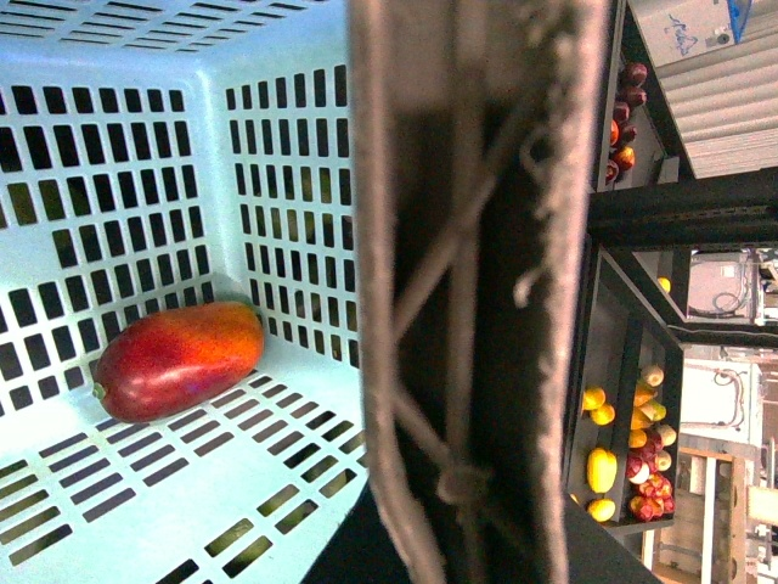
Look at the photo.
Operator: width of the red mango at column 178, row 361?
[A] 0.122m [B] 0.246m [C] 0.496m [D] 0.060m
Robot: D
Operator: Need the red mango at column 178, row 361's length.
[A] 0.105m [B] 0.032m [C] 0.018m [D] 0.058m
Robot: A
Operator: At what distance from the camera does the red mango at column 178, row 361 appear?
[A] 0.841m [B] 0.281m [C] 0.487m [D] 1.455m
Robot: B
